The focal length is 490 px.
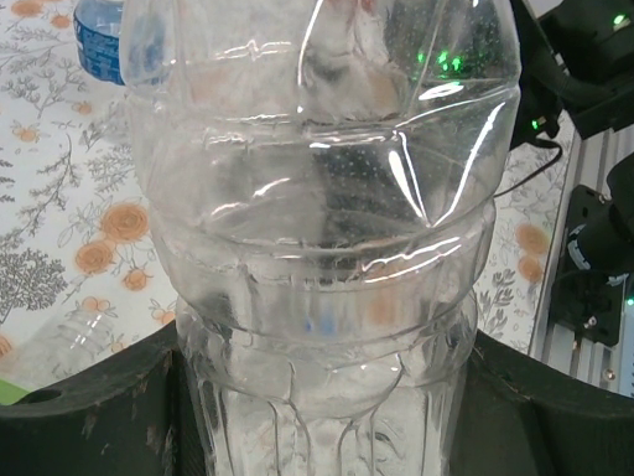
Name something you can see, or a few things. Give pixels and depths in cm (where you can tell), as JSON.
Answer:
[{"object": "blue-labelled bottle", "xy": [104, 32], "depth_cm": 37.1}, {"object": "unlabelled bottle", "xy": [327, 257]}]

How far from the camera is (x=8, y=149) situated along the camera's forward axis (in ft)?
1.42

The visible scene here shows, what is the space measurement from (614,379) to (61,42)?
0.65m

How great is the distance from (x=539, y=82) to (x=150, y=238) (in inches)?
12.54

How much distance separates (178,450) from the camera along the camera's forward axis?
9.9cm

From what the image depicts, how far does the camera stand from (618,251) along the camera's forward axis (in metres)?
0.47

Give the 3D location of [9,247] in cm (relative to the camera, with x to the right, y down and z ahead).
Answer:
(-24.5, 0.7, 38.5)

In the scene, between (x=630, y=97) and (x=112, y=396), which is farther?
(x=630, y=97)

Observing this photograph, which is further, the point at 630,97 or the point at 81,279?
the point at 81,279

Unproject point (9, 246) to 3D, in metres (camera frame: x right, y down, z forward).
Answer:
(-0.245, 0.006, 0.386)

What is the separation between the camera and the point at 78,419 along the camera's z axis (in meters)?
0.06

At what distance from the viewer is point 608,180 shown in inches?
17.95

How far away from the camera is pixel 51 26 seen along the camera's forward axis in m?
0.53

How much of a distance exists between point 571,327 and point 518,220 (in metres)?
0.13

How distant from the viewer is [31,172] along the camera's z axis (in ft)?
1.40

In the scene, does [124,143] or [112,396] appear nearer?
[112,396]

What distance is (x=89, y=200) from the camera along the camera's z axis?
1.392ft

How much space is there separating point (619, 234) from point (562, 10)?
0.848 feet
